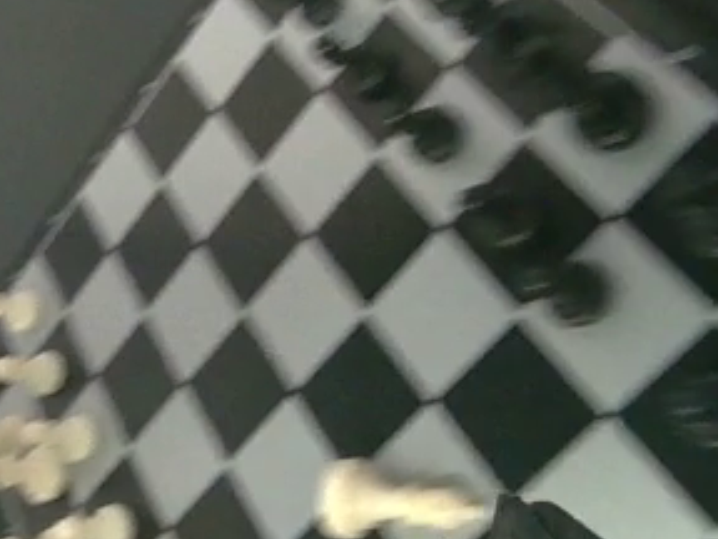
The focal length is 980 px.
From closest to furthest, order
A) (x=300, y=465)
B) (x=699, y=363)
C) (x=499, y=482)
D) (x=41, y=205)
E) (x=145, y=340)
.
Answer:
1. (x=699, y=363)
2. (x=499, y=482)
3. (x=300, y=465)
4. (x=145, y=340)
5. (x=41, y=205)

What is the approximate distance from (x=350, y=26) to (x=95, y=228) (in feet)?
0.402

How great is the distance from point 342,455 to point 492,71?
0.108 meters

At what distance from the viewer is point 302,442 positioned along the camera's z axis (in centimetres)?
27.4

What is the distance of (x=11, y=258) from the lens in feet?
1.318

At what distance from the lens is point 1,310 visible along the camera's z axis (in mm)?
356

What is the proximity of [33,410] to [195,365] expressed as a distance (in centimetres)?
8.5

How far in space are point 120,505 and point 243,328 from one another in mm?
75

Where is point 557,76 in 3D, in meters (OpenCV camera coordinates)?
(0.047, -0.047, 0.246)

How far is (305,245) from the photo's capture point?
286 mm

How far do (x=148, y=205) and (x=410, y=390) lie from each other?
4.88 inches

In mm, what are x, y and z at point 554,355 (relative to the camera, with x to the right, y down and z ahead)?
(44, 20, 237)

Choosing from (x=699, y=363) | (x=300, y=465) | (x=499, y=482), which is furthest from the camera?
(x=300, y=465)

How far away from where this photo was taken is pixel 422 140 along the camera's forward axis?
10.21 inches

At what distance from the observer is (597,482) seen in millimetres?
226

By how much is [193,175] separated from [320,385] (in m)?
0.089

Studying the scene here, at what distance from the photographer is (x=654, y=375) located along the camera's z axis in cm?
22.3

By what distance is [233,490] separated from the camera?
0.939ft

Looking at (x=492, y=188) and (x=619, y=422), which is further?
(x=492, y=188)

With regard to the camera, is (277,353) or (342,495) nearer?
(342,495)

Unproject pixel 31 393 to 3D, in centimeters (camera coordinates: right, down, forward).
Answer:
(-12.1, 4.6, 35.1)

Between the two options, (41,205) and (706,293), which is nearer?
(706,293)

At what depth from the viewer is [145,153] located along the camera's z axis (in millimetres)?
337
